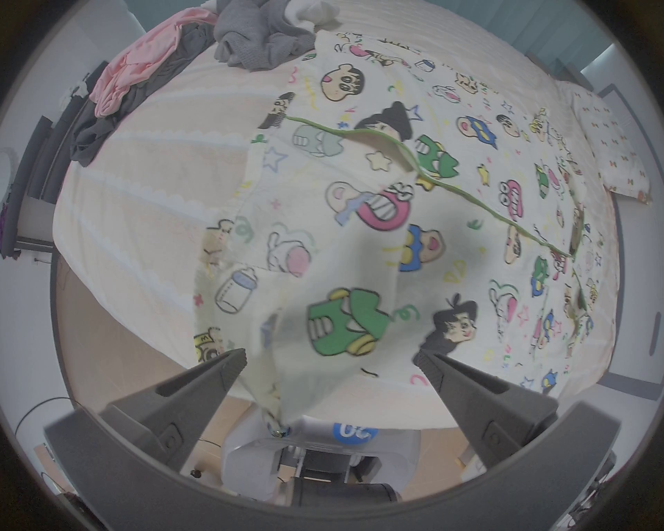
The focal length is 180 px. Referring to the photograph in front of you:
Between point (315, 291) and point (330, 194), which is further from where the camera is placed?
point (330, 194)

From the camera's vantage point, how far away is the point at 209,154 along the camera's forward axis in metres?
0.14

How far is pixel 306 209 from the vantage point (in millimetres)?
134

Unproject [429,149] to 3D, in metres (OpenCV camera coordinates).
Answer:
(0.085, -0.101, 0.127)

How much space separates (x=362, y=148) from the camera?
139mm

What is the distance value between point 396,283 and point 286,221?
0.09 meters

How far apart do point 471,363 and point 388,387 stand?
0.08 meters

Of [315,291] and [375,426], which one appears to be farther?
[375,426]

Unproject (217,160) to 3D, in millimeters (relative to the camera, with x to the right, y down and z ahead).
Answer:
(-108, -100, 139)

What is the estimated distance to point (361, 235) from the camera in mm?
117

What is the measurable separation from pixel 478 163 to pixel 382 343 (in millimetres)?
189

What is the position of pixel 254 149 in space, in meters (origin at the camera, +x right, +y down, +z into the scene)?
(-0.066, -0.100, 0.132)

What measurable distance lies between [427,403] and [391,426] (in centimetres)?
4.5

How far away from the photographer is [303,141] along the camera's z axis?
14.0 centimetres

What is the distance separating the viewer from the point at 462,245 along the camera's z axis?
0.416 ft

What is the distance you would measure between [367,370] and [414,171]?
0.526ft

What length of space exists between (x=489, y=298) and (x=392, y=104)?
184 mm

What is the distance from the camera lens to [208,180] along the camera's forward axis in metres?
0.14

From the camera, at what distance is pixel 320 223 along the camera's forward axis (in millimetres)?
133

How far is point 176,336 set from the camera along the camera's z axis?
0.13 meters
